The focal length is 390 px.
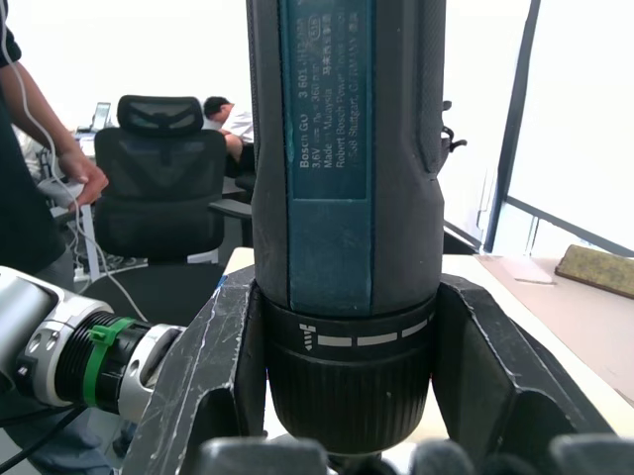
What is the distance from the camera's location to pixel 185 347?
0.211ft

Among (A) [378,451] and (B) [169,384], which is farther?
(A) [378,451]

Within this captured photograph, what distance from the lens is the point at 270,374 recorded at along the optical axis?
3.34 inches

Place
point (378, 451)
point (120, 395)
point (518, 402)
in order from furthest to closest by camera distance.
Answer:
point (120, 395) > point (378, 451) > point (518, 402)

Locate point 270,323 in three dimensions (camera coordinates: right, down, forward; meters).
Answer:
(-0.009, 0.017, 0.077)

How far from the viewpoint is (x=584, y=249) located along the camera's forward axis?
58.6 cm

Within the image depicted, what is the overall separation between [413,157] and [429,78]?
13 millimetres

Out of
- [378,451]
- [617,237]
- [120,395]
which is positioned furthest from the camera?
[617,237]

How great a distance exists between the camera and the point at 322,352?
72 mm

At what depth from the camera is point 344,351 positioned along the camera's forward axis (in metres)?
0.071

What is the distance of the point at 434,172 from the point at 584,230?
1.194m

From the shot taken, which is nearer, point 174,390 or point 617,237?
point 174,390

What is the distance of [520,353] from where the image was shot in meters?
0.062

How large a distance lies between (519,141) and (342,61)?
1.483 m

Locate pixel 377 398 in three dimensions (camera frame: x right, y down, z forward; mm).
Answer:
(12, 32, 76)

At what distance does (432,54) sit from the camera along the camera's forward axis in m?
0.064

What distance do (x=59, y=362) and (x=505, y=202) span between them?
1.447 m

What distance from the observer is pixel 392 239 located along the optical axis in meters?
0.067

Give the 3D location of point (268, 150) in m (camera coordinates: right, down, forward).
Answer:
(-0.008, -0.015, 0.067)

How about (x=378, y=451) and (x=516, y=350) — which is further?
(x=378, y=451)

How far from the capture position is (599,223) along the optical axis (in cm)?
99.3

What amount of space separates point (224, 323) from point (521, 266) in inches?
25.74
